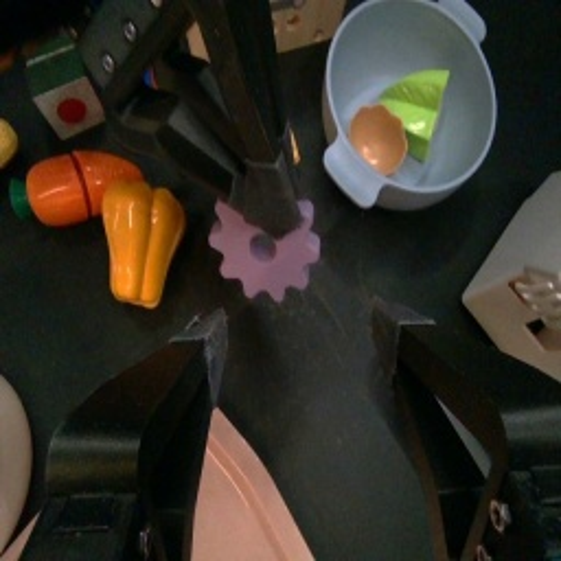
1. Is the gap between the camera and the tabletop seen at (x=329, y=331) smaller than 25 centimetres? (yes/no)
Yes
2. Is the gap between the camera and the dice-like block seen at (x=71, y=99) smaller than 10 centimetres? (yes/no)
No
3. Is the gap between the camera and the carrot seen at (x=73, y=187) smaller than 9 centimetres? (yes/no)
No
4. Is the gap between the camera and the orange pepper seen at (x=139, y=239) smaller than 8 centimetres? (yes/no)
No
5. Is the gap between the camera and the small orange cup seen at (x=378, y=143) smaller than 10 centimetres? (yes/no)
No
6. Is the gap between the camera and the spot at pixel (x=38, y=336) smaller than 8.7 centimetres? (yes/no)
No
